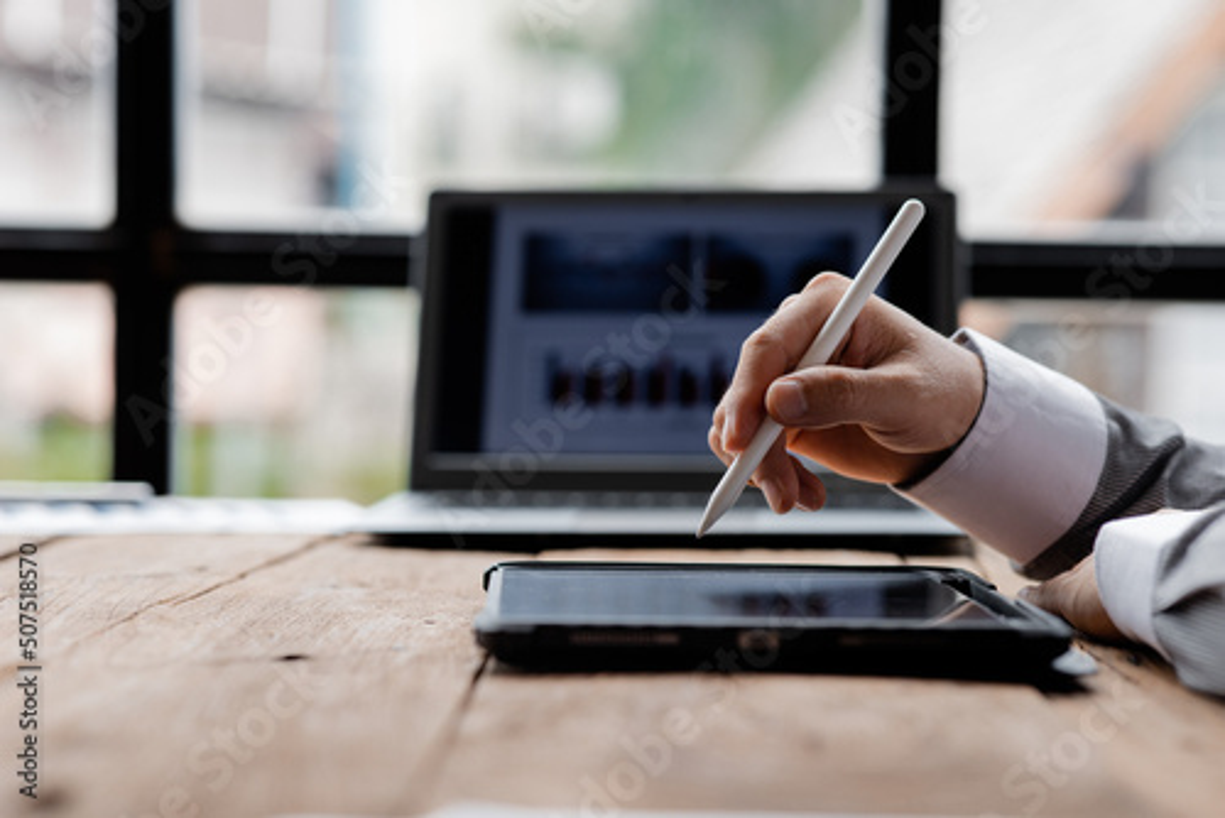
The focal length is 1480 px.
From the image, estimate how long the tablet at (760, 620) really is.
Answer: About 208 mm.
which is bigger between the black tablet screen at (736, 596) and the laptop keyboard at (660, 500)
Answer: The laptop keyboard.
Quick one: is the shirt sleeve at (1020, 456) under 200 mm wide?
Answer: Yes.
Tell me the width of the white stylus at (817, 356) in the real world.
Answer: About 9 mm.
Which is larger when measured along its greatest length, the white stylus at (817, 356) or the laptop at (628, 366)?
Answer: The laptop.
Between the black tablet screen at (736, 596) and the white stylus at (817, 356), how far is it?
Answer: About 112 mm.
